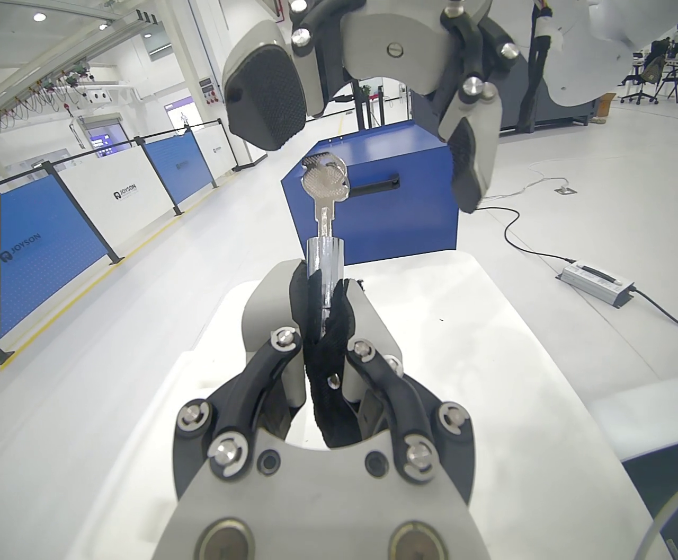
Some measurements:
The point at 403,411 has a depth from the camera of 7.0 cm.
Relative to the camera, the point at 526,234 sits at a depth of 158.4 cm.
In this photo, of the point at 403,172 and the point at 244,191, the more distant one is the point at 244,191.
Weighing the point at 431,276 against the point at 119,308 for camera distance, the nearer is the point at 431,276.
